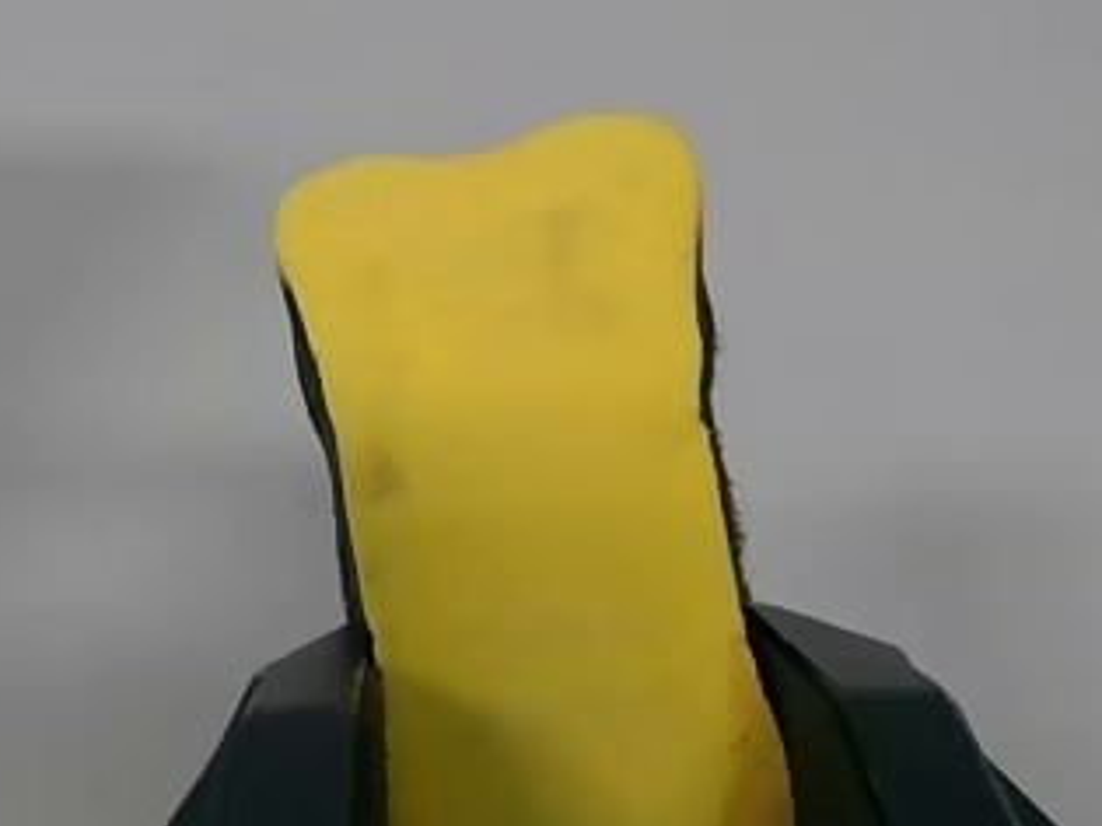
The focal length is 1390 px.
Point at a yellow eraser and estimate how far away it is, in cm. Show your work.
Location: (498, 302)
Endpoints: (358, 582), (727, 519)
Apparent size = √((727 − 358)² + (582 − 519)²) = 374 px
Physical size ≈ 2.6 cm
Distance = focal length × physical size / apparent size = 1390 × 2.6 / 374 = 9.7 cm
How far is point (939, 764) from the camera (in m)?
0.075
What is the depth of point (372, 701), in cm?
8.9
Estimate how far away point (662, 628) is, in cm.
9.1
